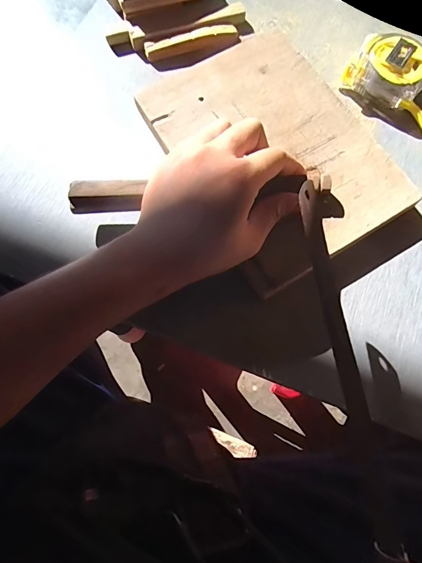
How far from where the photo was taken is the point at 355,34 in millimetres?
359

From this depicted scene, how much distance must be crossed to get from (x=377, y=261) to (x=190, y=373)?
555mm

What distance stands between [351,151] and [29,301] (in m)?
0.277

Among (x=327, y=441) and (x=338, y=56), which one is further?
(x=327, y=441)

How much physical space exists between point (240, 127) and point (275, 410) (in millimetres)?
636

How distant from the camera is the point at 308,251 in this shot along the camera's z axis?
28.1cm

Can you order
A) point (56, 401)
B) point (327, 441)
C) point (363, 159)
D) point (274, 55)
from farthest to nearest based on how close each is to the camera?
point (327, 441) > point (56, 401) > point (274, 55) > point (363, 159)

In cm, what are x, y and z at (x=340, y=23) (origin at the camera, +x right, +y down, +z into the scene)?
(13.7, -27.3, 36.5)

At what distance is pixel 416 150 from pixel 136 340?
0.602m

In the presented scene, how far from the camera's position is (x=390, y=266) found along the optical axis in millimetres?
294

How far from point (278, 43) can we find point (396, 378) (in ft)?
1.036

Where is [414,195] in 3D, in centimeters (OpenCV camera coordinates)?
(16.9, -7.1, 28.9)

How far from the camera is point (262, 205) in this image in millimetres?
265

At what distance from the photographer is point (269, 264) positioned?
0.282 meters

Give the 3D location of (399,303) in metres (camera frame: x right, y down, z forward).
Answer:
(0.153, 0.017, 0.286)

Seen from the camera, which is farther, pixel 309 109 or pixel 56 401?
pixel 56 401

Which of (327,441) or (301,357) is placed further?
(327,441)

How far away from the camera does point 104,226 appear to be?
313mm

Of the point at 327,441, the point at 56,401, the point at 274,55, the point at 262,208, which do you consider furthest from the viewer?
the point at 327,441

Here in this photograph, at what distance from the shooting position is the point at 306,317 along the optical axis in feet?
0.918

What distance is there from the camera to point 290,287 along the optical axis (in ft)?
0.926

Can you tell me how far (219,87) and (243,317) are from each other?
209mm

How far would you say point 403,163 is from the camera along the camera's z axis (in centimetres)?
32.0
